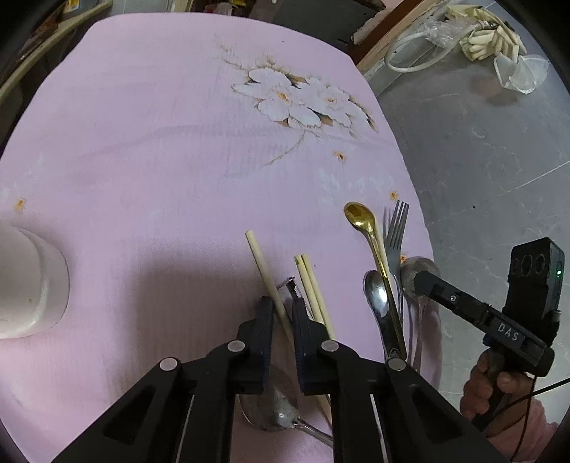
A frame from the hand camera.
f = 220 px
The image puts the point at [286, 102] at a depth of 18.6cm.
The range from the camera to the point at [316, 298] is 13.9cm.
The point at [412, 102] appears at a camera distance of 57.1cm.
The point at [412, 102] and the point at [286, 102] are 73.0cm apart.
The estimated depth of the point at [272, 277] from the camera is 13.2cm.
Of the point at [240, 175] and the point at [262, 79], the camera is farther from the point at [262, 79].
